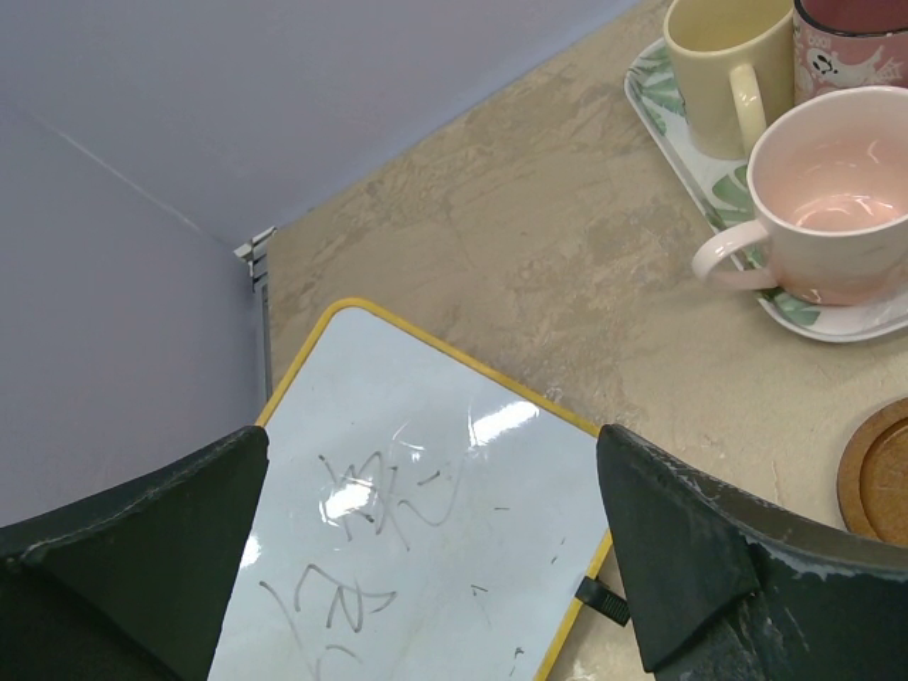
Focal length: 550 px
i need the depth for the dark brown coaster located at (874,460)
The dark brown coaster located at (874,460) appears at a camera distance of 0.28 m.
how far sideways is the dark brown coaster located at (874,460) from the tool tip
The lateral offset of the dark brown coaster located at (874,460) from the gripper fingertips is 0.22 m right.
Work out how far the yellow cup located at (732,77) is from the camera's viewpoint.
The camera is separated from the yellow cup located at (732,77) by 0.33 m.
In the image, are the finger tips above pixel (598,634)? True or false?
True.
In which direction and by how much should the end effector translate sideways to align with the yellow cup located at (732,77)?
The horizontal offset in the image from the tool tip to the yellow cup located at (732,77) is 0.17 m right.
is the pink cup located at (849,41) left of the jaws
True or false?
False.
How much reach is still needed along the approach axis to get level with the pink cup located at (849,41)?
The pink cup located at (849,41) lies ahead of the gripper tips, along the gripper axis, by 0.20 m.
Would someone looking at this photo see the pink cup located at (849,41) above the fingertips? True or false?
True.
